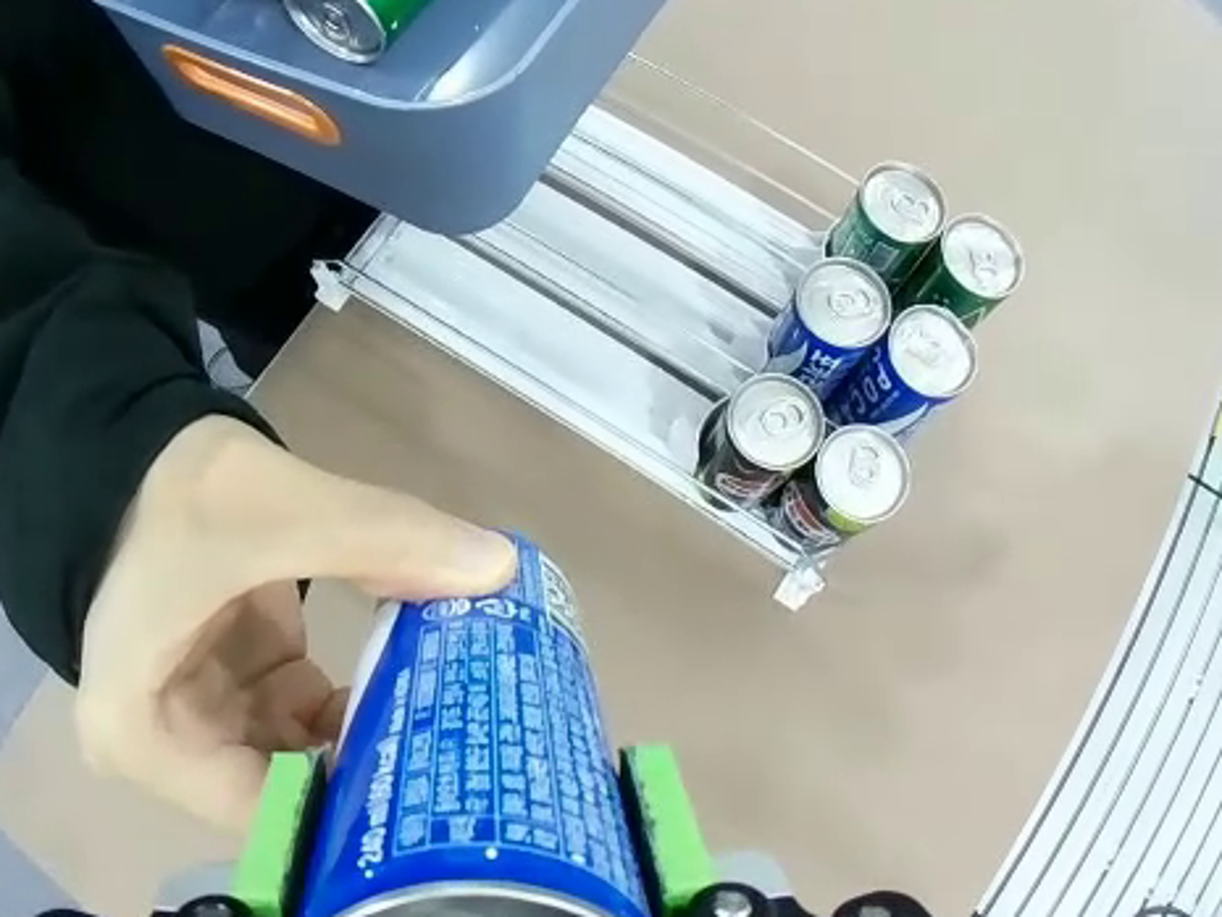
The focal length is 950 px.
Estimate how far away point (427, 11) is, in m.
0.360
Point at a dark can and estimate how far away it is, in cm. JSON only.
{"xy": [763, 434], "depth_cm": 46.9}
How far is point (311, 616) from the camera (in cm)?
59.0
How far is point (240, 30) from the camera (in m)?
0.365
